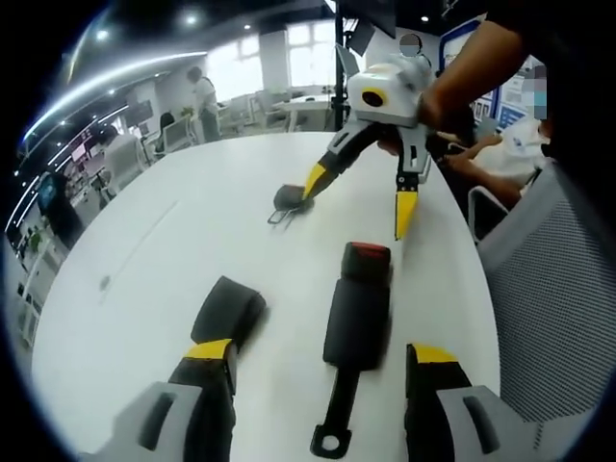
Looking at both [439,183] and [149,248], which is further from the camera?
[439,183]

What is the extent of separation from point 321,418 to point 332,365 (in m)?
0.05

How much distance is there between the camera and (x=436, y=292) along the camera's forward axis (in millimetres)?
193

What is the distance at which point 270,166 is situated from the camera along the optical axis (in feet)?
1.41

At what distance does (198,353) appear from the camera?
0.261 feet

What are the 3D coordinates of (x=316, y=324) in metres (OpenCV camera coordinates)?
(-0.001, 0.073, 0.181)

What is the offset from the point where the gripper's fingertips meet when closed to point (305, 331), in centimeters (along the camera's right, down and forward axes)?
(-1.4, 2.0, 6.1)

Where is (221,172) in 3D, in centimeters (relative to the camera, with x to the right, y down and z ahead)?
(-23.5, -18.4, 44.0)

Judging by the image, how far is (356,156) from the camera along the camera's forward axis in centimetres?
23.5

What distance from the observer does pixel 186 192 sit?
39.1cm

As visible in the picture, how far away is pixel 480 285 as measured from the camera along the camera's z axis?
18.9cm

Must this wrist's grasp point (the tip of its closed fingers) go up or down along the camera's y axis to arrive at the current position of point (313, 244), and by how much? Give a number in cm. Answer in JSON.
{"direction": "up", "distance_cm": 6.1}

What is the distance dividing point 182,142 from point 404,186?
10.194ft

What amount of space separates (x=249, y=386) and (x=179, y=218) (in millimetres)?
322

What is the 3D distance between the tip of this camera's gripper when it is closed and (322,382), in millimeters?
60

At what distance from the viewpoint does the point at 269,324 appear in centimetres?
18.2

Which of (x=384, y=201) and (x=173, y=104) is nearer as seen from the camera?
(x=384, y=201)

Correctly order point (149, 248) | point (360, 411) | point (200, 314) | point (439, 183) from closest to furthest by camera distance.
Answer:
point (360, 411) < point (200, 314) < point (149, 248) < point (439, 183)

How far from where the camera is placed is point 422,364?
0.253ft

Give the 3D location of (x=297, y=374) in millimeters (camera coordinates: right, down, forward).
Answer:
(-16, 108, 148)

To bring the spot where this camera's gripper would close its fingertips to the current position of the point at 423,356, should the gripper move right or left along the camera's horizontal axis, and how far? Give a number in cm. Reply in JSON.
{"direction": "right", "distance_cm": 5.1}

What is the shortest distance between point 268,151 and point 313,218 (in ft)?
1.14

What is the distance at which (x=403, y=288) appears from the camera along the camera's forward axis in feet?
0.66

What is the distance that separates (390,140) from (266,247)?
21.4 centimetres

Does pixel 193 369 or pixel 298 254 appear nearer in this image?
pixel 193 369

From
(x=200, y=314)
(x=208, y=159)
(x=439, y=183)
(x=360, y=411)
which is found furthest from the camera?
(x=208, y=159)

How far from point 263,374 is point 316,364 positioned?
48 mm
